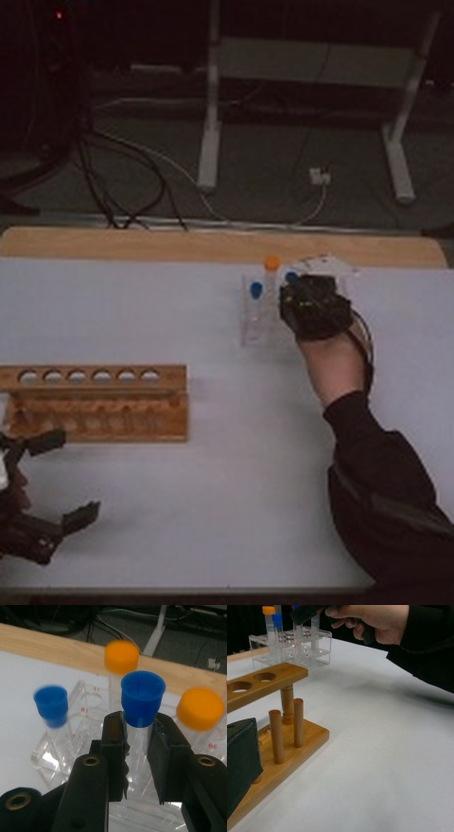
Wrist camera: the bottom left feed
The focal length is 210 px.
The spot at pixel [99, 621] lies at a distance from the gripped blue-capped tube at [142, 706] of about 1776mm.
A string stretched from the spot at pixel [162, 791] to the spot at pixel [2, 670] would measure 291mm.
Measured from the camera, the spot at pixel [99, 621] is 1656mm away.
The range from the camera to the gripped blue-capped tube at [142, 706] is 65mm.
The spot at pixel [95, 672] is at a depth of 327mm.
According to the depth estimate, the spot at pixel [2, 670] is 291mm from the camera.
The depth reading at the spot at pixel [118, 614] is 1739mm.
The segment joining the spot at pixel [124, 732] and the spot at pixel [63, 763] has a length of 69mm.
